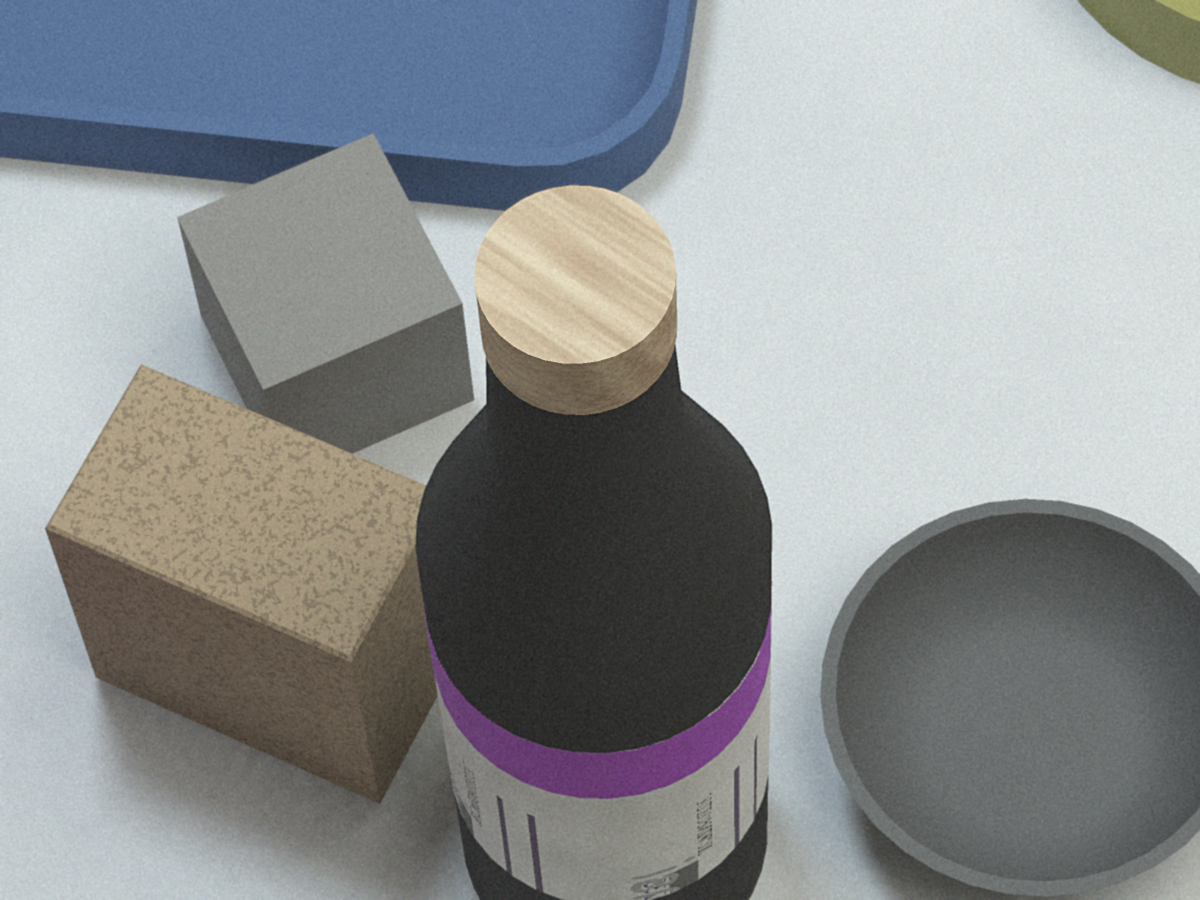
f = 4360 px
[INFO] the surface at (253, 437) range from camera: 814 mm
[INFO] the bottle at pixel (597, 581) range from camera: 698 mm
[INFO] the surface at (980, 647) range from camera: 866 mm
[INFO] the bowl at pixel (1022, 697) range from camera: 861 mm
